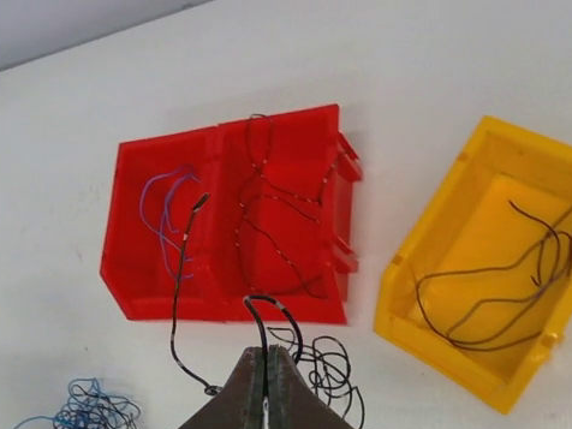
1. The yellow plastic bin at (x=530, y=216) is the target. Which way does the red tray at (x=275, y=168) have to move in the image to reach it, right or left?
Right
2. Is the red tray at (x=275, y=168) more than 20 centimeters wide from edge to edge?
Yes
